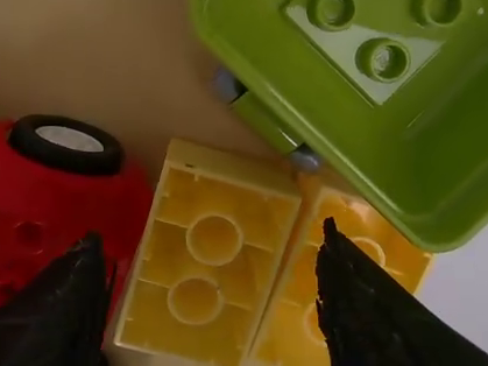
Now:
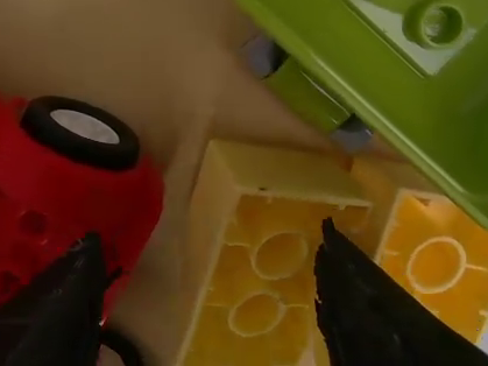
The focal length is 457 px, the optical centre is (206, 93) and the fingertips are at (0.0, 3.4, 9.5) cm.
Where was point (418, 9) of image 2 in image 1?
[369, 47]
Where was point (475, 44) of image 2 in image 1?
[417, 79]
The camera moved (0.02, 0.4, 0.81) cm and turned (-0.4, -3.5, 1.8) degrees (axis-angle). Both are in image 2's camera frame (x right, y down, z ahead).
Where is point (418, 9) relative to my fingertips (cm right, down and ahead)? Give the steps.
Same point in image 1: (369, 47)
Lens distortion: small
Without the rotation = (369, 47) rotated by (0.4, 3.5, -1.8) degrees = (400, 37)
Parallax in y = 37 - 9 = 28 px
Pixels from centre = 37 - 93 = -56 px
Depth = (focal length × move down - pixels from centre × move ahead) / parallax = (457 × 0.4 - (-56) × 0.81) / 28 = (182.8 - (-45.36)) / 28 = 228.16 / 28 = 8.1 cm
Right of the camera = (x - centre x) × depth / focal length = (418 - 206) × 8.1 / 457 = 3.8 cm
Down from the camera = (y - centre y) × depth / focal length = (9 - 93) × 8.1 / 457 = -1.5 cm
From the fingertips = (right, down, depth) - fingertips = (3.8, -1.5, 8.1) - (0.0, 3.4, 9.5) = (3.8, -4.9, -1.4) cm
Between the fingers? no
